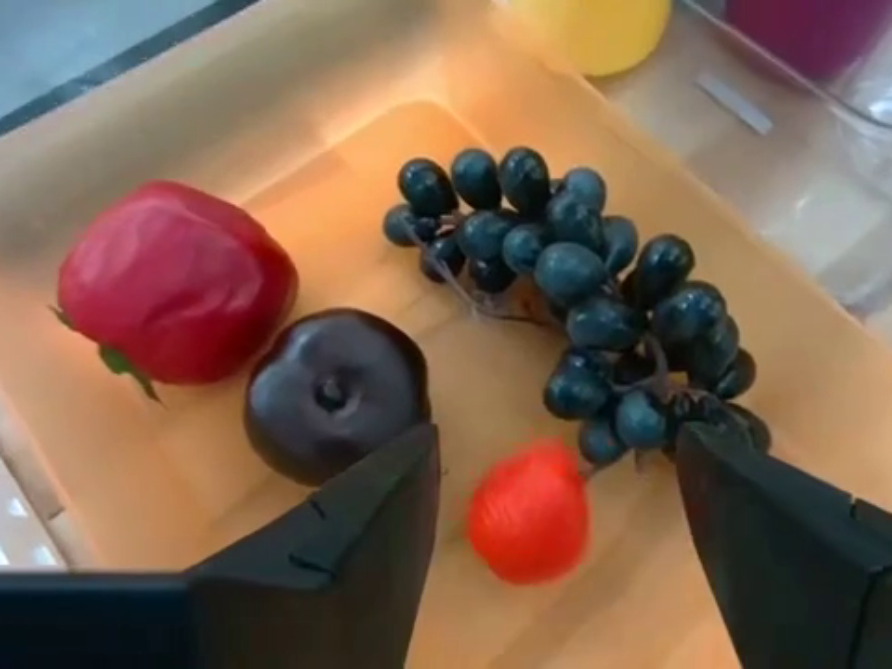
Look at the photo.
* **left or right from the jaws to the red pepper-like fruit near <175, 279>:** left
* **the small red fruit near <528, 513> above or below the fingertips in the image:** below
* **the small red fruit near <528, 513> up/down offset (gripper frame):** down 5cm
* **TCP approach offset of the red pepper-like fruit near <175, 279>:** 7cm
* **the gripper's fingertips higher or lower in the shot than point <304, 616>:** higher
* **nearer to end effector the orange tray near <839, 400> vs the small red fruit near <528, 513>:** the small red fruit
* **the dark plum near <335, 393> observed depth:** 17cm
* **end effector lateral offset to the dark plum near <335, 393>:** left 6cm
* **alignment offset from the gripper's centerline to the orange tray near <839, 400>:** right 9cm and down 2cm
